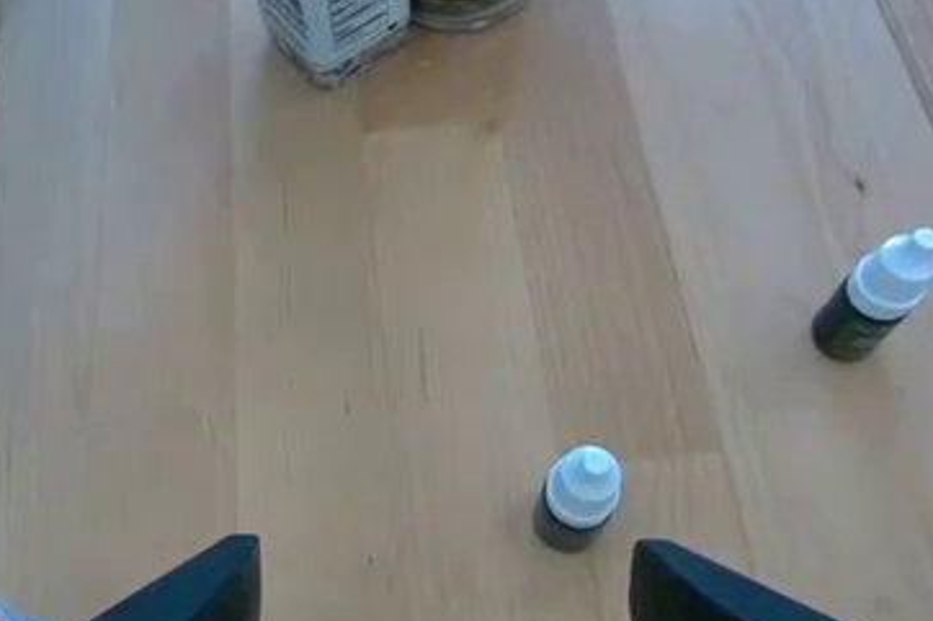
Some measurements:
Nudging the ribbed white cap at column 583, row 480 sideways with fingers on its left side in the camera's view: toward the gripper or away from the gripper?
Away from the gripper
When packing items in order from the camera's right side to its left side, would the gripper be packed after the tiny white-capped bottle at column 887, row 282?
Yes
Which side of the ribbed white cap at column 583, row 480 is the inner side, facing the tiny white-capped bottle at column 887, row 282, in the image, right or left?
Right
